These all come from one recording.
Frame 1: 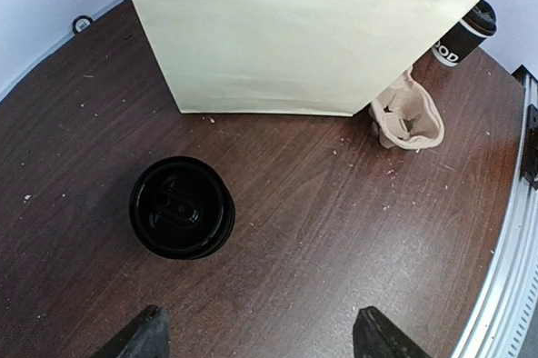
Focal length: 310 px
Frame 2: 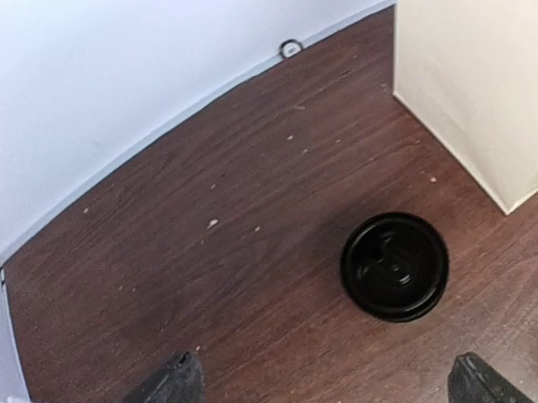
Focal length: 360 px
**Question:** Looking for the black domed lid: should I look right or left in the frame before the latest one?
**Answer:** left

